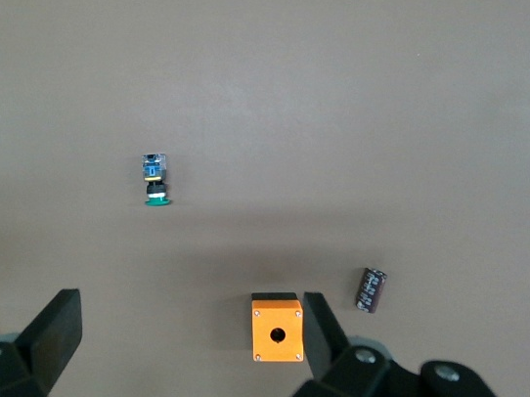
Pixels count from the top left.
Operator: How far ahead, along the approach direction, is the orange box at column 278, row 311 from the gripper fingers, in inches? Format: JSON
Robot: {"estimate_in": 14.0}
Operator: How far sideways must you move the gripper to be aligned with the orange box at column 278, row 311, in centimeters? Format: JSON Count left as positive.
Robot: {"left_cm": -9.7}
